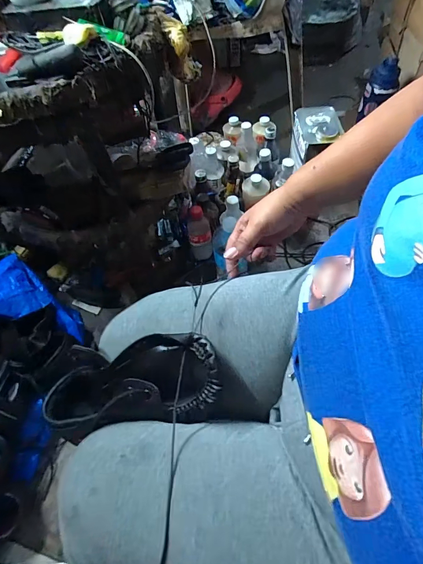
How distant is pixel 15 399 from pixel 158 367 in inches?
16.77

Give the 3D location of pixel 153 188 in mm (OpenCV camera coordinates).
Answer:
(-111, -181, 625)

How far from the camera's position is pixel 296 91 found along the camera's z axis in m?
1.210

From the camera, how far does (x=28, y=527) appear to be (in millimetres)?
674

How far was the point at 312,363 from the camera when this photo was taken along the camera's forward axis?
24.3cm

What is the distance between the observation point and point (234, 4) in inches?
30.41

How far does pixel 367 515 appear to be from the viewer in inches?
7.66

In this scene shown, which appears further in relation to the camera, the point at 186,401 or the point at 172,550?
the point at 186,401

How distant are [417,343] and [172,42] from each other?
561mm

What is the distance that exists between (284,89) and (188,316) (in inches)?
46.23

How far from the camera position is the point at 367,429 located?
0.652 feet

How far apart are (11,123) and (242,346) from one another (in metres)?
0.392

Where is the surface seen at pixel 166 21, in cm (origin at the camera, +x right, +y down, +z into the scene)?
(-7.4, -42.1, 48.8)

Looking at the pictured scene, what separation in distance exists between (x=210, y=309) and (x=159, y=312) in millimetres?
57

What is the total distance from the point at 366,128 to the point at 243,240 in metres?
0.185

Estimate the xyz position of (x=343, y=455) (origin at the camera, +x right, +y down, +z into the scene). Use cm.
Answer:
(7.5, 9.5, 20.7)

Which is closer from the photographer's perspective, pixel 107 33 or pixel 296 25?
pixel 107 33

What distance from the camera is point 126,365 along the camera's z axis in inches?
13.94

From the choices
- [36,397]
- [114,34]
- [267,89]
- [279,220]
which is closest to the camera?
[279,220]

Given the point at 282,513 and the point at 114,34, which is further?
the point at 114,34

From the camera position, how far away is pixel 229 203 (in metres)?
0.777

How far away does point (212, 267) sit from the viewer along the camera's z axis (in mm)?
898

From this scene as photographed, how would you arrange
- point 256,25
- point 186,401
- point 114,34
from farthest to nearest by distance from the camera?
point 256,25 → point 114,34 → point 186,401
